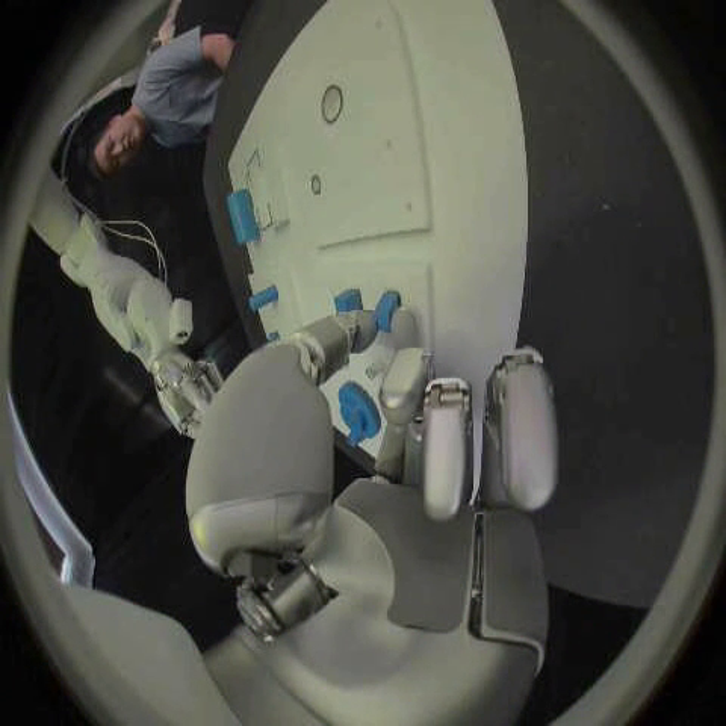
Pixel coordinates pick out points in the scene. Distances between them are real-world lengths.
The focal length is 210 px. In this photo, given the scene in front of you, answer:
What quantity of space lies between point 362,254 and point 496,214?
0.094 metres

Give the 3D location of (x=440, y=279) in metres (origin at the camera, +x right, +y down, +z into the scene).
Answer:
(0.043, -0.039, 0.113)

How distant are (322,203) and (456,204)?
100mm

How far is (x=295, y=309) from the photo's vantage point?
247 mm

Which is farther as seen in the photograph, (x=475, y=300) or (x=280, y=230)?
(x=280, y=230)

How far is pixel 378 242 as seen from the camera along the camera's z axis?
13.0cm

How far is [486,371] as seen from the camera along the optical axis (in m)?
0.116

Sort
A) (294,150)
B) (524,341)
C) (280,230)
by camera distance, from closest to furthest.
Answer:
(524,341), (294,150), (280,230)

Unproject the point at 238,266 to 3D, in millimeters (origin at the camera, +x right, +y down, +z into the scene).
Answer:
(-275, -163, 372)

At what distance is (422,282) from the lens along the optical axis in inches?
4.61

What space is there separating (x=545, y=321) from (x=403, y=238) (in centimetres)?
9.0

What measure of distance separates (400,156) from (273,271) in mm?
218

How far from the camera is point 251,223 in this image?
223 mm

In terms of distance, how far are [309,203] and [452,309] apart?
0.132 m

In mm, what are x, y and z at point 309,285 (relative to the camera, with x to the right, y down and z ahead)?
(-60, -64, 204)

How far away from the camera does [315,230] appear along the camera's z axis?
0.158m

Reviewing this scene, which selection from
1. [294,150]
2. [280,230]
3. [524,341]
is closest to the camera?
[524,341]

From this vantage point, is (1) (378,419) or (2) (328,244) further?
(1) (378,419)

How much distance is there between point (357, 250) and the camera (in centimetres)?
14.5

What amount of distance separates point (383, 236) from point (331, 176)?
0.053m

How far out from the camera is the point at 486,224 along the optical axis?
83 mm

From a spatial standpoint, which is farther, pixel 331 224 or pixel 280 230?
pixel 280 230

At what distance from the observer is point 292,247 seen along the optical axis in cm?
19.9
